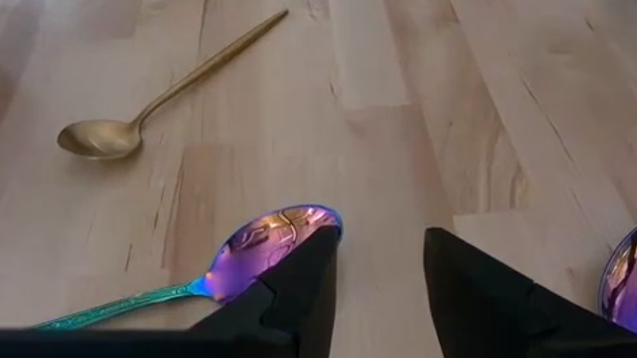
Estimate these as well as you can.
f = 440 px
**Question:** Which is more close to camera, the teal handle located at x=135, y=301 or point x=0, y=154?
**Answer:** teal handle located at x=135, y=301

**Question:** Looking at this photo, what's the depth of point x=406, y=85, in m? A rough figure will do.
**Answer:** 0.27

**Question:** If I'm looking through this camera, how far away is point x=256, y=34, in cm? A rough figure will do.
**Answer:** 30

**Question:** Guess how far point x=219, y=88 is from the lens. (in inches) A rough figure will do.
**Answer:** 11

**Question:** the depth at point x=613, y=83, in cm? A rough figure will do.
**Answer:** 27

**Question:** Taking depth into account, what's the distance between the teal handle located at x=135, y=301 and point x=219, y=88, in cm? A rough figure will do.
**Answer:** 14

